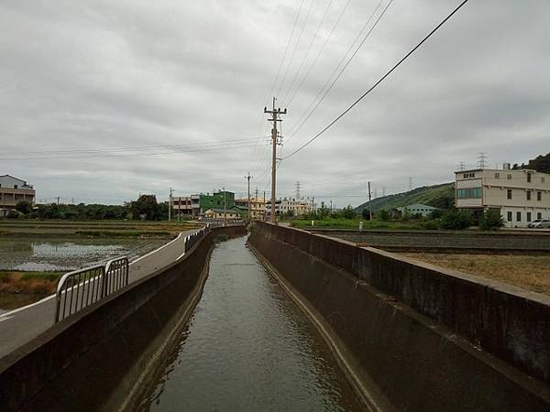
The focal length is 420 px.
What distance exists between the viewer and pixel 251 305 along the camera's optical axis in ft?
44.4

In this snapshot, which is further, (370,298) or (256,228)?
(256,228)

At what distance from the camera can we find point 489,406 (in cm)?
360

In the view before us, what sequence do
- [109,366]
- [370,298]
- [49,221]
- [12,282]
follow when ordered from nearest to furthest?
1. [109,366]
2. [370,298]
3. [12,282]
4. [49,221]

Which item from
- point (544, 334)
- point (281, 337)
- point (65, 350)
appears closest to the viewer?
point (544, 334)

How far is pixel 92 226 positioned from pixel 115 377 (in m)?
61.6

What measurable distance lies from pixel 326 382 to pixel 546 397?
4540mm

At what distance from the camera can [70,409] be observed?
4152mm

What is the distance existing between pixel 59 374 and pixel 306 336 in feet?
22.2

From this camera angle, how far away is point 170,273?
11.8 metres

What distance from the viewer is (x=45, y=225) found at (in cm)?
6250

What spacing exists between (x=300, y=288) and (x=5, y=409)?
12.3 m

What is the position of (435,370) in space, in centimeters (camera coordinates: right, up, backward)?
(180, -184, -465)

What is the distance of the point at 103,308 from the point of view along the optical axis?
5.76 m

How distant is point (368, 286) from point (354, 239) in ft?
67.5

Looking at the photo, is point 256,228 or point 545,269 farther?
point 256,228

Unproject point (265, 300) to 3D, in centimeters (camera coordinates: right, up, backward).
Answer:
(-33, -329, -1441)

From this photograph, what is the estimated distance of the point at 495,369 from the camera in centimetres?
376

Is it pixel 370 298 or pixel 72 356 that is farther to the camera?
pixel 370 298

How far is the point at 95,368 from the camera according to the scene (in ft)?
16.9

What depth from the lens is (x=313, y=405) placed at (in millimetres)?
6320

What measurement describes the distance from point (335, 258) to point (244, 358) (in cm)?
456

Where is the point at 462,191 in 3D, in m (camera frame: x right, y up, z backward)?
(28.87, 2.19, -63.97)
